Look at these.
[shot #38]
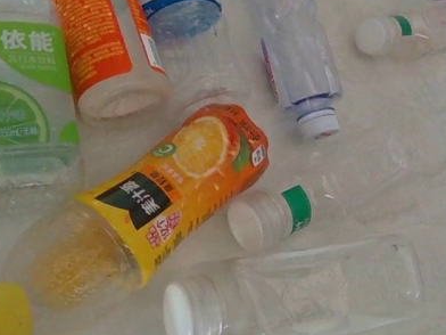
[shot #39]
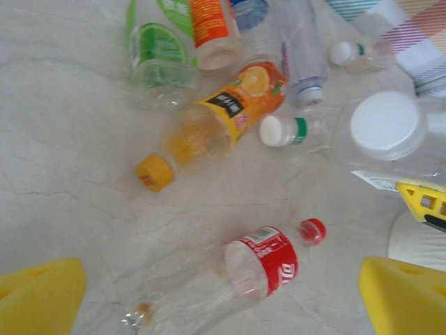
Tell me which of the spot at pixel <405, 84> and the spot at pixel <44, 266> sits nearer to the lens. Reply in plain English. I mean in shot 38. It looks like the spot at pixel <44, 266> is nearer.
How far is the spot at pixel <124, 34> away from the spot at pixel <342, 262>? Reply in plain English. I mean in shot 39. Approximately 41.7 cm.
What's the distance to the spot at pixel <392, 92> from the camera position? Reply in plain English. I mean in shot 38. It's about 48.7 cm away.
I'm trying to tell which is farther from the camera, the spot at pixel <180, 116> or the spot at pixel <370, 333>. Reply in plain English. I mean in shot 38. The spot at pixel <370, 333> is deeper.
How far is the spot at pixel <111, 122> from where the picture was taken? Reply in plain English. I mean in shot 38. It's about 31.4 cm away.
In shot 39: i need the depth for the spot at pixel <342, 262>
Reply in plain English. 40.7 cm.
